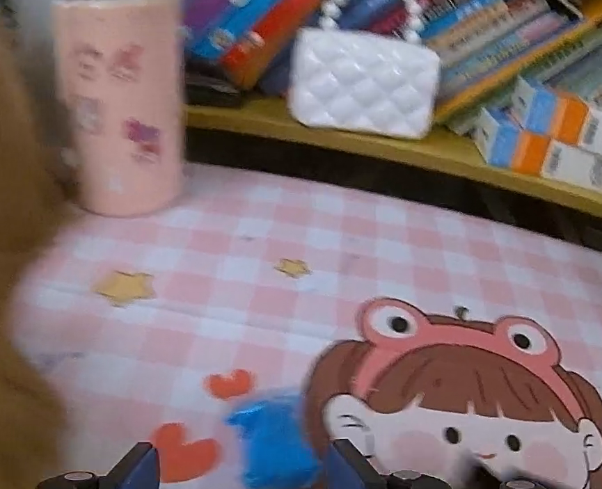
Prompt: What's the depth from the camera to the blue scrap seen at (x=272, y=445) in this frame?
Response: 20.9 centimeters

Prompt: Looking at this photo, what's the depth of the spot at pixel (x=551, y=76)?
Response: 45.2 centimeters

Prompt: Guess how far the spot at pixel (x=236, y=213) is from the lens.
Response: 39.7 centimeters

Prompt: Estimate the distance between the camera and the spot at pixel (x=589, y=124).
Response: 42.0 centimeters

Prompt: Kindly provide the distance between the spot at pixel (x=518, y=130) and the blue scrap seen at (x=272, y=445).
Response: 36.5 centimeters

